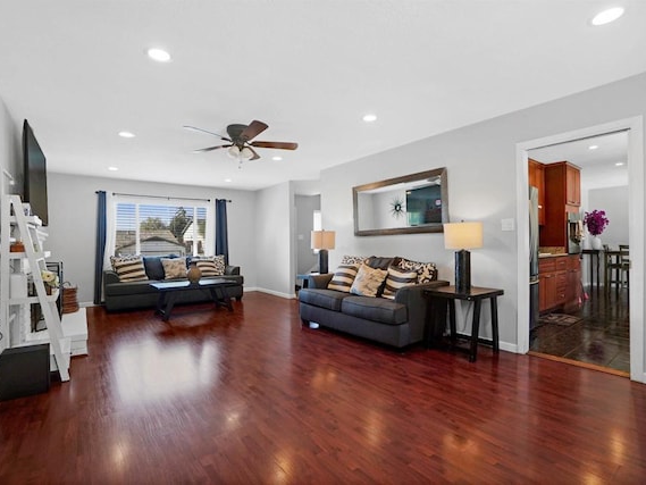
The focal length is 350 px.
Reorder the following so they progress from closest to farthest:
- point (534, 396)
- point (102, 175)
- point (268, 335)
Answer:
point (534, 396), point (268, 335), point (102, 175)

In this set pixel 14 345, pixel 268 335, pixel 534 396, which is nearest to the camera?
pixel 534 396

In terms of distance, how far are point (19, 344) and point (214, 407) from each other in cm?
211

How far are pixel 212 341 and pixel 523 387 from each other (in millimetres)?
3110

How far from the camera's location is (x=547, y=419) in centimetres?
219

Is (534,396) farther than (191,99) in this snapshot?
No

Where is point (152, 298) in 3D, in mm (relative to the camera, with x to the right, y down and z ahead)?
(-2948, 964, 5959)

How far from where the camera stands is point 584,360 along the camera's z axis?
126 inches

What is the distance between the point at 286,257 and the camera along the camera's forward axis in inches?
285

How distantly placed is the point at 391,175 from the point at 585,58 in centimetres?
250

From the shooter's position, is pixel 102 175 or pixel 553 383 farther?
pixel 102 175

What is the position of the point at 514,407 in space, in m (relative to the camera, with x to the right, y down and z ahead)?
(1.30, 1.12, 2.36)

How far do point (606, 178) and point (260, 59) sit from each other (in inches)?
299

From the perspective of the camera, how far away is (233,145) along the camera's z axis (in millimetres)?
3773

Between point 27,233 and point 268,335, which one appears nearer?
point 27,233

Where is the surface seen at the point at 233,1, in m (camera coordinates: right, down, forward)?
(-0.48, -1.28, 1.84)

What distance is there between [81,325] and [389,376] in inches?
140

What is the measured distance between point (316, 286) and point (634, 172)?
3.46 meters

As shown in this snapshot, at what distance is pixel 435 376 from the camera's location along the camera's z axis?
290 centimetres

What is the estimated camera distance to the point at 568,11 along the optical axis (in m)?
1.96

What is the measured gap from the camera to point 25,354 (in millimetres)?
2572

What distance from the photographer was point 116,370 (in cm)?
308

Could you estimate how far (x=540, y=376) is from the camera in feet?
9.48
